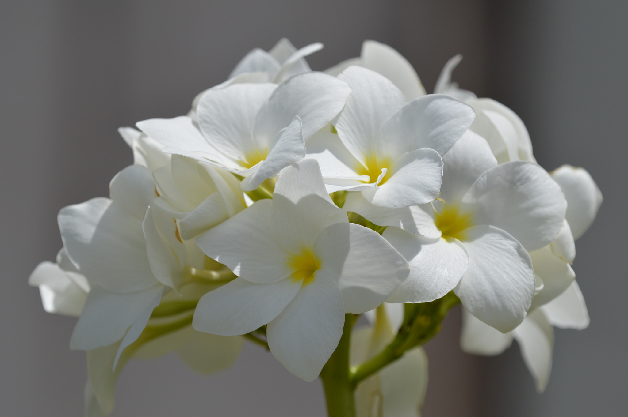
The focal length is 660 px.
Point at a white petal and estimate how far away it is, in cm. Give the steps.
Location: (308, 327)
Edges: (291, 372), (330, 276)
Apparent size = sqrt((330 - 291)^2 + (372 - 276)^2) = 104 px
Real size ≈ 3.3 cm
Depth = focal length * real size / apparent size = 660 * 3.3 / 104 = 20.9 cm
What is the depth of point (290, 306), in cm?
21.7
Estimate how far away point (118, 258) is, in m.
0.25
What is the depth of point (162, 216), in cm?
23.8
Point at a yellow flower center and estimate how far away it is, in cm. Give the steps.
Location: (304, 266)
Edges: (297, 281), (308, 249)
Apparent size = sqrt((308 - 297)^2 + (281 - 249)^2) = 34 px
Real size ≈ 1.2 cm
Depth = focal length * real size / apparent size = 660 * 1.2 / 34 = 23.3 cm
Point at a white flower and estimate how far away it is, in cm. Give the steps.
Location: (297, 271)
Edges: (212, 333), (359, 226)
Apparent size = sqrt((359 - 212)^2 + (333 - 226)^2) = 182 px
Real size ≈ 5.9 cm
Depth = focal length * real size / apparent size = 660 * 5.9 / 182 = 21.4 cm
